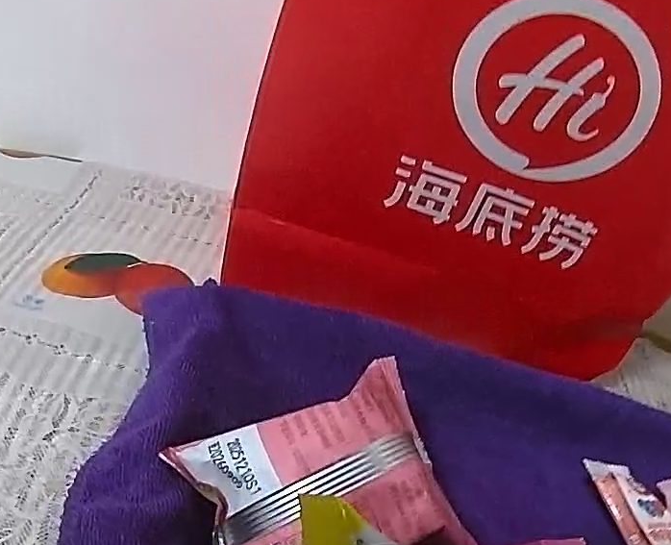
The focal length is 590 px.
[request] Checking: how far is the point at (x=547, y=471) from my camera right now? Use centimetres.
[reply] 24.1 cm or so.
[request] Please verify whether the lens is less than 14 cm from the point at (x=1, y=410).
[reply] No.
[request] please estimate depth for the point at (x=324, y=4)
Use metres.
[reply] Approximately 0.215 m.
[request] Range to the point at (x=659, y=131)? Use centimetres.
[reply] Approximately 21.9 cm.
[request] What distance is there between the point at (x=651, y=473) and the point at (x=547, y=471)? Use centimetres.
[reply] I'd say 6.1 cm.
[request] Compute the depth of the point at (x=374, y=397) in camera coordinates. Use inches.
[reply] The point at (x=374, y=397) sits about 6.7 in away.
